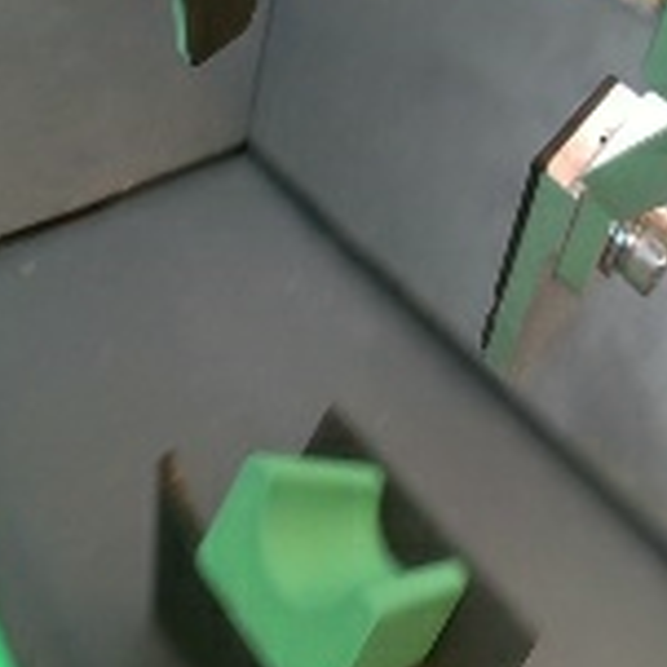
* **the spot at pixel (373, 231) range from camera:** 46.6 cm
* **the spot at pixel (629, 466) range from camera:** 38.4 cm
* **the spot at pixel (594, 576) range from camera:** 35.8 cm
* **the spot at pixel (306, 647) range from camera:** 21.5 cm
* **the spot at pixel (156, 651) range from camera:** 28.5 cm
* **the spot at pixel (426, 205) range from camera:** 45.7 cm
